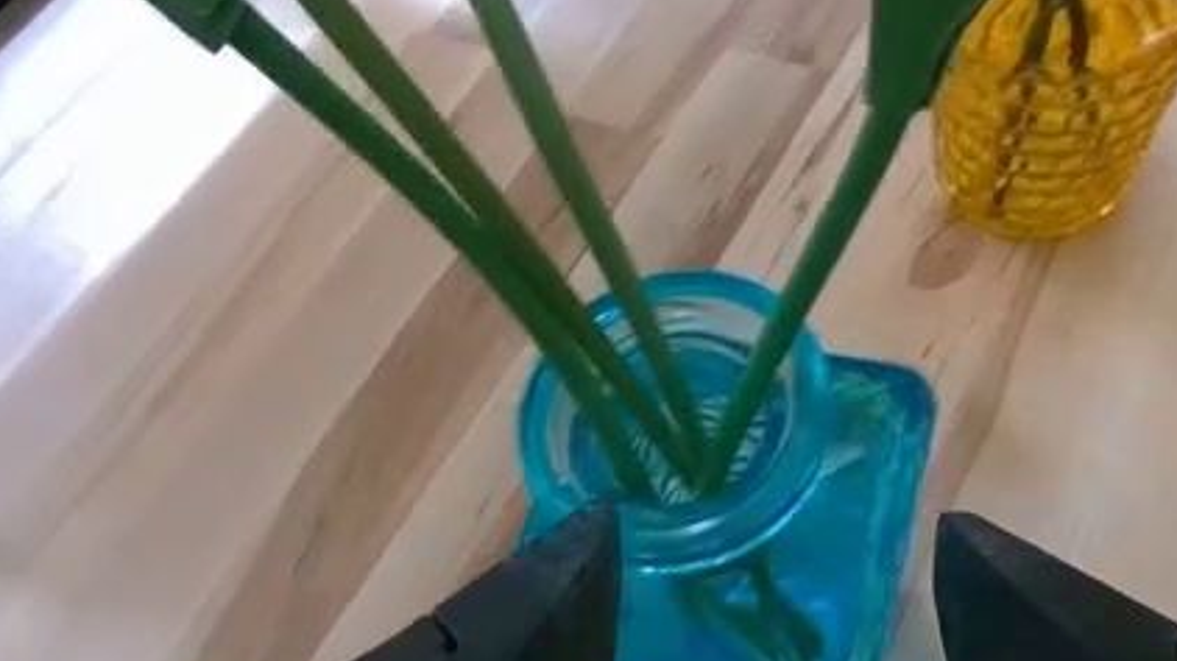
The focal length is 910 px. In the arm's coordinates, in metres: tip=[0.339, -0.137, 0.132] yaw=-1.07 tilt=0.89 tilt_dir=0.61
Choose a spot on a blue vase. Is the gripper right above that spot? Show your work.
Blue vase: at (732, 545)
Where the gripper would land: (806, 634)
Error right in the image ≈ -0.007 m
Error up in the image ≈ 0.005 m
Image right, in the arm's axes = (cos(yaw), sin(yaw)) = (cos(-1.07), sin(-1.07)) = (0.480, -0.877)
Image up, in the arm's axes = (-sin(yaw), cos(yaw)) = (0.877, 0.480)
Move = error right × image right + error up × image up = -0.007 × (0.480, -0.877) + 0.005 × (0.877, 0.480) = (0.001, 0.009) m
Goal = tip + move = (0.339, -0.137) + (0.001, 0.009) = (0.340, -0.128) m
Length of the move = √(0.001² + 0.009²) = 0.009 m
Lined up (within 0.02 m)? 0.009 < 0.02, so yes
